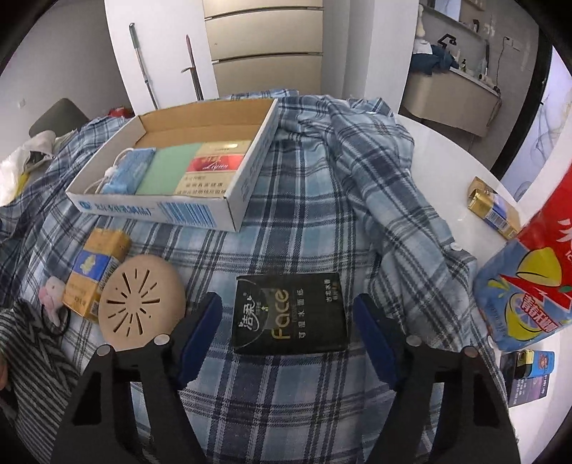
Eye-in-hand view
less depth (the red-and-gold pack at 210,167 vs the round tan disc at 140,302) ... The round tan disc
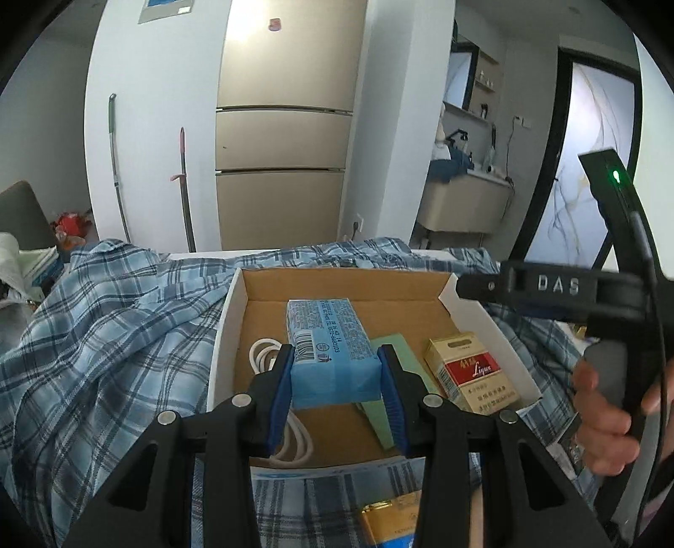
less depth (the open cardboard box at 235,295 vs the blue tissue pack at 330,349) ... The blue tissue pack
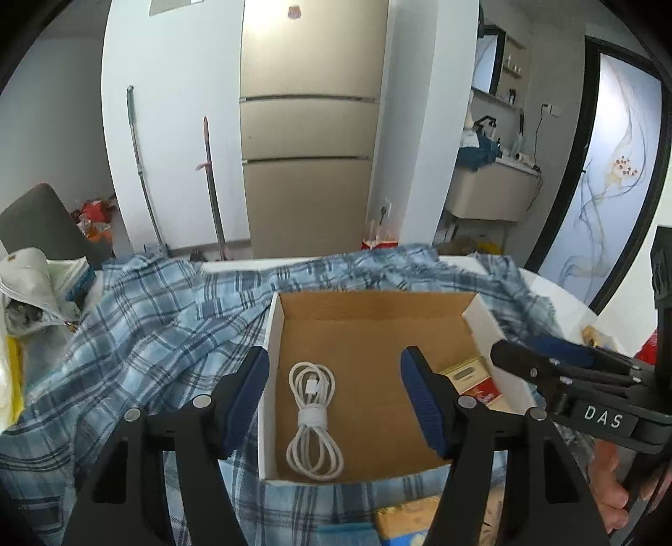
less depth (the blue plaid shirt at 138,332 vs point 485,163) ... The blue plaid shirt at 138,332
